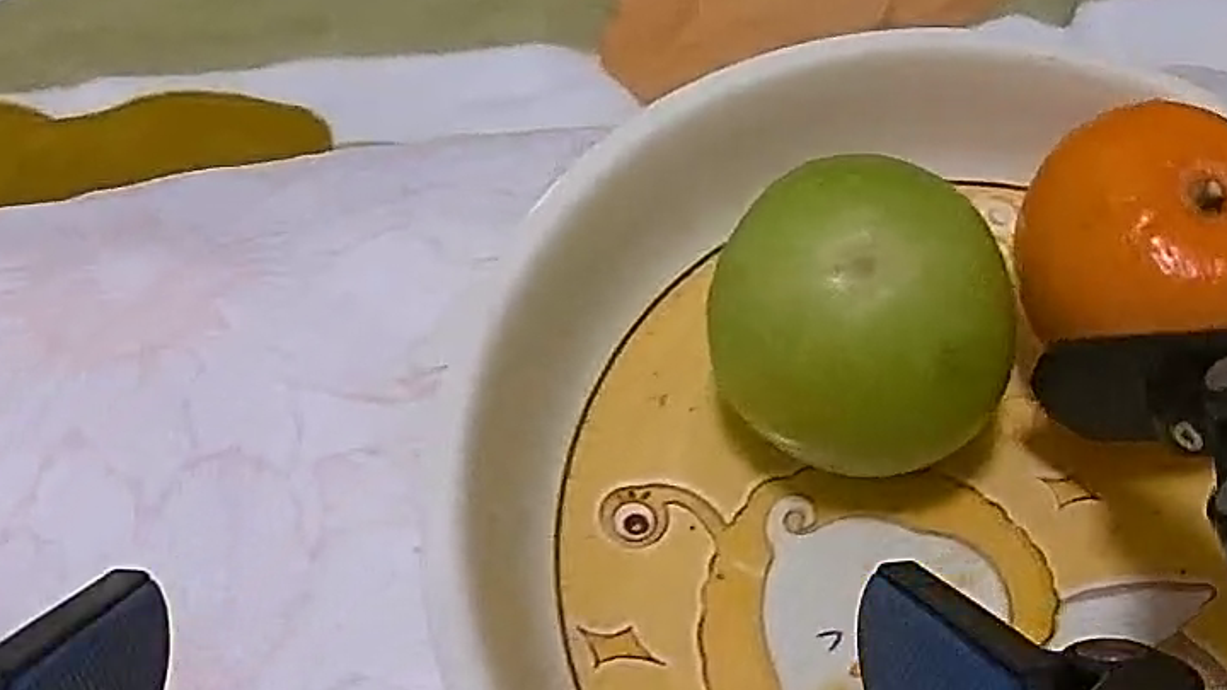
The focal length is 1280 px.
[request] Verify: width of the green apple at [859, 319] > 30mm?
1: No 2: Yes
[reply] 2: Yes
